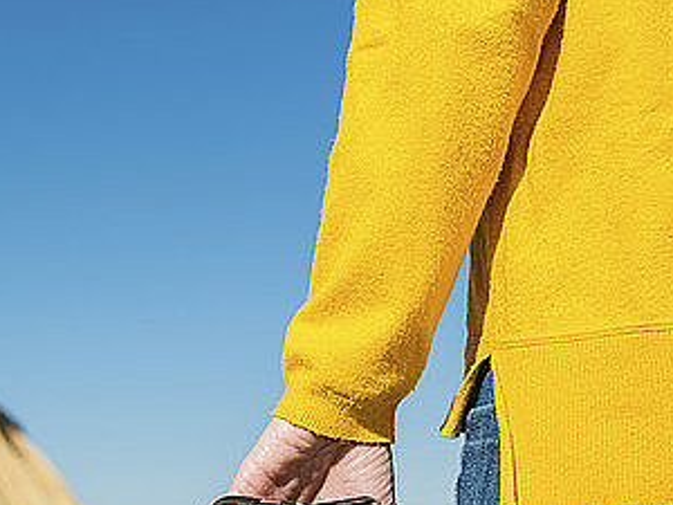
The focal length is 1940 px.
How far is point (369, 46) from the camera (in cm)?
115.0
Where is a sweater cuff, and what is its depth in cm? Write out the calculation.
Pixel: (337, 416)
Edges: (279, 402), (393, 427)
Apparent size = √((393 - 279)² + (427 - 402)²) = 117 px
Real size ≈ 7.1 cm
Depth = focal length × real size / apparent size = 1940 × 7.1 / 117 = 117.7 cm
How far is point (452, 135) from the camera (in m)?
1.113
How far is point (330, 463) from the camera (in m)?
1.240
